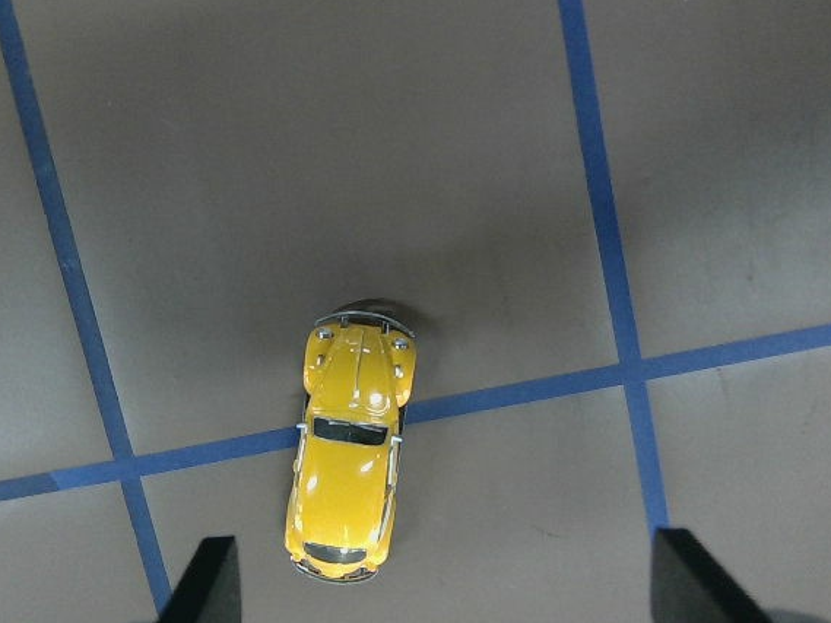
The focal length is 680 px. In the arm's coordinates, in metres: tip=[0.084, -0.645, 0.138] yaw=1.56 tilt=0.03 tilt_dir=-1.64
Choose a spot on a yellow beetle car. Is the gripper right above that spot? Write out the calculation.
Yellow beetle car: pixel (360, 362)
Going straight down, the gripper lands at: (428, 399)
Offset right in the picture ≈ -0.028 m
Offset up in the picture ≈ 0.023 m
Picture right, in the arm's axes = (cos(yaw), sin(yaw)) = (cos(1.56), sin(1.56)) = (0.011, 1.000)
Picture up, in the arm's axes = (-sin(yaw), cos(yaw)) = (-1.000, 0.011)
Move = offset right × picture right + offset up × picture up = -0.028 × (0.011, 1.000) + 0.023 × (-1.000, 0.011) = (-0.023, -0.028) m
Goal = tip + move = (0.084, -0.645) + (-0.023, -0.028) = (0.061, -0.673) m
Distance to move = √((-0.023)² + (-0.028)²) = 0.036 m
Lined up (within 0.02 m)? 0.036 ≥ 0.02, so no
